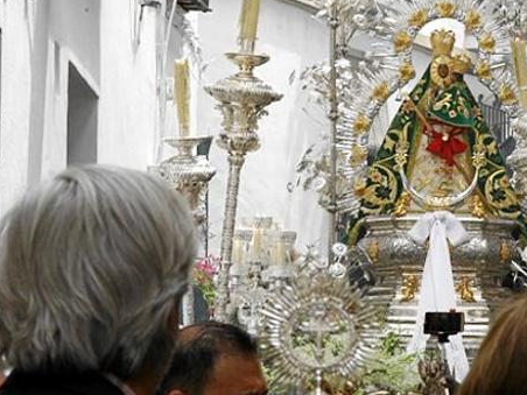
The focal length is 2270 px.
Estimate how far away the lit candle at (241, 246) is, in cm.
1205.5
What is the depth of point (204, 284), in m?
16.016
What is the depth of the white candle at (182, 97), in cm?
1040.6
